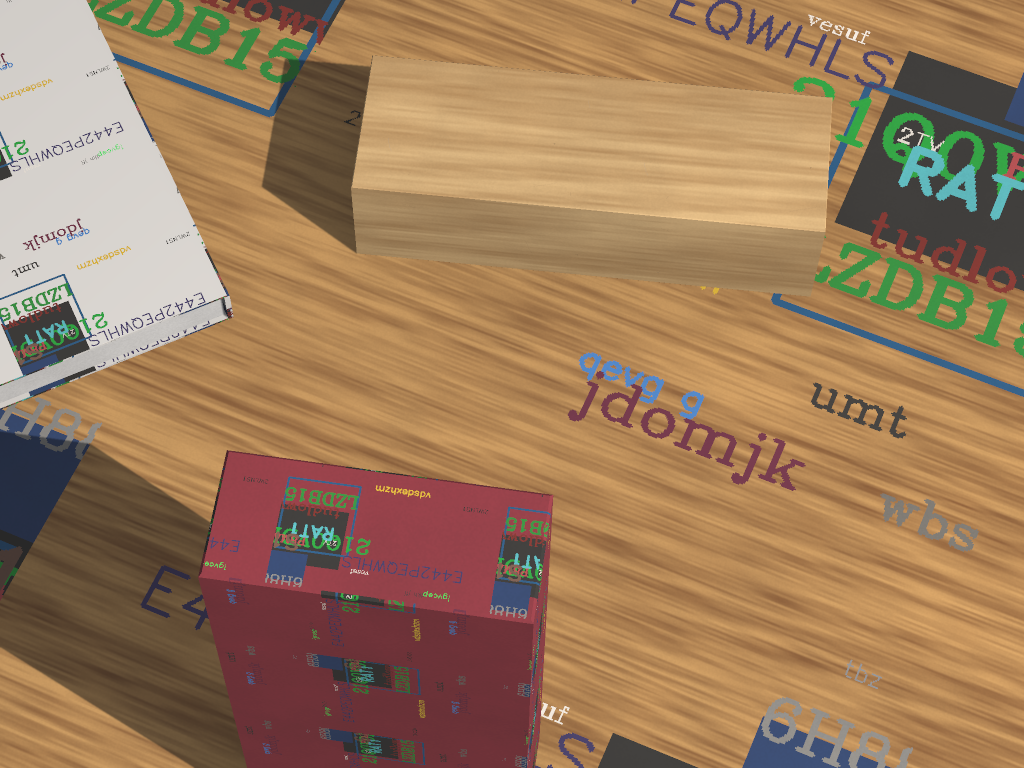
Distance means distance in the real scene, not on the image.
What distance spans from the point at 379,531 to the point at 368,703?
79 mm

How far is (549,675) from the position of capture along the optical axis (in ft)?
2.699

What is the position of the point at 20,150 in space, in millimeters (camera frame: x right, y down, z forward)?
(-181, -86, 900)

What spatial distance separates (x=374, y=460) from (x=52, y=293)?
0.130 metres

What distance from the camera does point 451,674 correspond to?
2.198 feet

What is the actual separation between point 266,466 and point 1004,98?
40.4 centimetres

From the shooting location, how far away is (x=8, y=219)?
88.6cm

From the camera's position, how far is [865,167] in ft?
3.018

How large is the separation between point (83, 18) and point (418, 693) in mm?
357

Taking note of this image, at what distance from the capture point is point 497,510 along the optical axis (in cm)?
64.4

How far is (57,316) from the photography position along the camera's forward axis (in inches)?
34.14

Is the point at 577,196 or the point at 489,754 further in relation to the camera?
the point at 577,196

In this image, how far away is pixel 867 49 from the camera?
0.945m

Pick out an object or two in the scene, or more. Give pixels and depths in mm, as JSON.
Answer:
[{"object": "box", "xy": [377, 615], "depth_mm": 640}]

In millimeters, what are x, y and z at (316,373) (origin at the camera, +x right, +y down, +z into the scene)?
(-70, -4, 876)

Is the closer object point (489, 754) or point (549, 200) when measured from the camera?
point (489, 754)

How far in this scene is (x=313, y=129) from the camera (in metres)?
0.926

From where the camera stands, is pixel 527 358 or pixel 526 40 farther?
pixel 526 40
